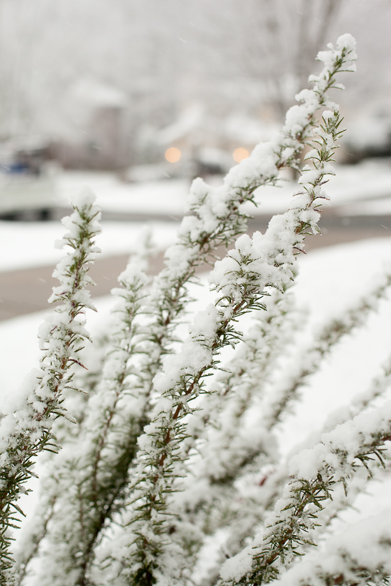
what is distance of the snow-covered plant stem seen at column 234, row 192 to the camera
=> 39.9 cm.
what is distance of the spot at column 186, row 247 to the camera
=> 40.4 cm.
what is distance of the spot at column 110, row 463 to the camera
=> 41.4 cm.
